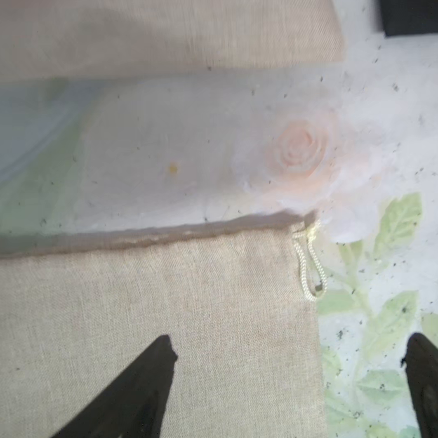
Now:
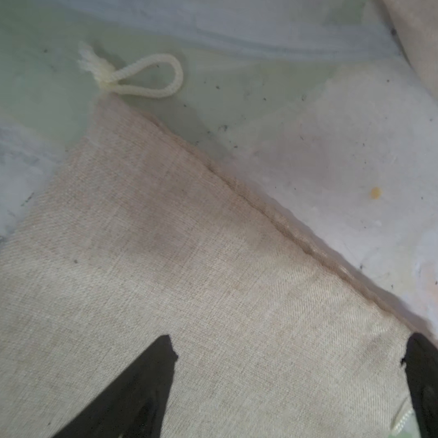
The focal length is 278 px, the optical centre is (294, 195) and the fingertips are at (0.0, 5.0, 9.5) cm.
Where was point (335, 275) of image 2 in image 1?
[177, 242]
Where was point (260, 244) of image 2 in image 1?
[112, 266]
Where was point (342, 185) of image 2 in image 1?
[147, 184]
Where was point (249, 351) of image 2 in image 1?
[175, 331]
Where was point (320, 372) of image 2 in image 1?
[235, 304]
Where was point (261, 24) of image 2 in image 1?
[11, 145]
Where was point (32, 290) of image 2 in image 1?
[11, 403]
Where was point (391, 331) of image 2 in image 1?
[248, 241]
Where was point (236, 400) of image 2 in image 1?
[192, 365]
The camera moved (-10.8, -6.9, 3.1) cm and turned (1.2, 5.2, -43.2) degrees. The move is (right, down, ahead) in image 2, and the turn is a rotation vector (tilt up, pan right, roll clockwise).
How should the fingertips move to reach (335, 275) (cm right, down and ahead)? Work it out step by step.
Same point in image 1: (177, 242)
Lens distortion: small
Corrected for the turn = (177, 242) rotated by (-1.2, -5.2, 43.2) degrees = (146, 143)
Shift in x = 146 - 335 = -189 px
Pixels from centre = 146 - 294 = -148 px
Depth = (focal length * move right - pixels from centre * move ahead) / shift = (278 * (-10.8) - (-148) * 3.1) / (-189) = (-3002.4 - (-458.8)) / (-189) = -2543.6 / (-189) = 13.5 cm
Right of the camera ~ 2.0 cm
Down from the camera ~ 3.6 cm
Offset = (right, down, depth) - fingertips = (2.0, 3.6, 13.5) - (0.0, 5.0, 9.5) = (2.0, -1.4, 4.0) cm
Between the fingers? no
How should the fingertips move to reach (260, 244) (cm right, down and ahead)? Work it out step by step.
Same point in image 1: (112, 266)
Lens distortion: small
Corrected for the turn = (112, 266) rotated by (-1.2, -5.2, 43.2) degrees = (74, 113)
Shift in x = 74 - 260 = -186 px
Pixels from centre = 74 - 294 = -220 px
Depth = (focal length * move right - pixels from centre * move ahead) / shift = (278 * (-10.8) - (-220) * 3.1) / (-186) = (-3002.4 - (-682)) / (-186) = -2320.4 / (-186) = 12.5 cm
Right of the camera = (x - centre x) * depth / focal length = (260 - 294) * 12.5 / 278 = -1.5 cm
Down from the camera = (y - centre y) * depth / focal length = (244 - 195) * 12.5 / 278 = 2.2 cm
Offset = (right, down, depth) - fingertips = (-1.5, 2.2, 12.5) - (0.0, 5.0, 9.5) = (-1.5, -2.8, 3.0) cm
Between the fingers? no
